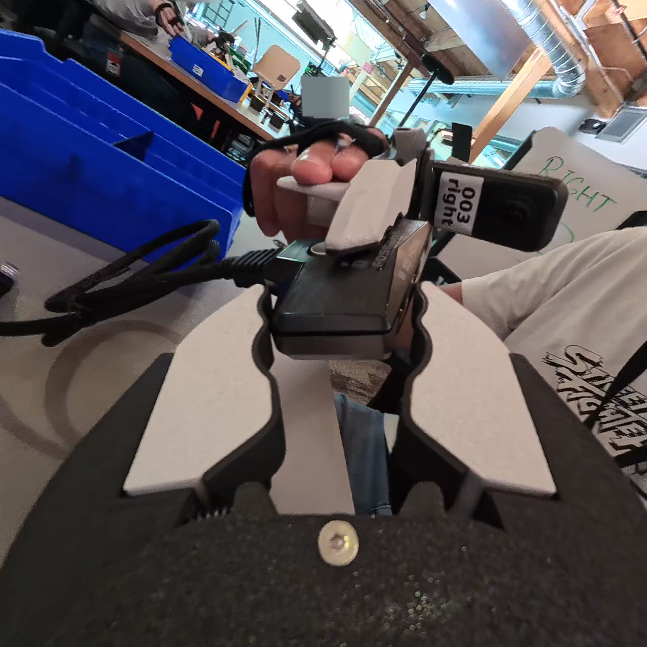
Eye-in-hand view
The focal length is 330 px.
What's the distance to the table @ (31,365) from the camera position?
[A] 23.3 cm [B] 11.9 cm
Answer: [A]
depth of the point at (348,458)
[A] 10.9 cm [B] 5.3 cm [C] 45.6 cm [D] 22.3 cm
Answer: [C]
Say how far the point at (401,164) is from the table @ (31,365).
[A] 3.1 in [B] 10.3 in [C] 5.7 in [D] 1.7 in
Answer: [B]
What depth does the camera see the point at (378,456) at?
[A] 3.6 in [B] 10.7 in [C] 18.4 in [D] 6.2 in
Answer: [C]
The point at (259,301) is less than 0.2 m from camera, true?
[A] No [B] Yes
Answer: [B]
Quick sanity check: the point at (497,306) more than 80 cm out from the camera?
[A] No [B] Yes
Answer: [A]
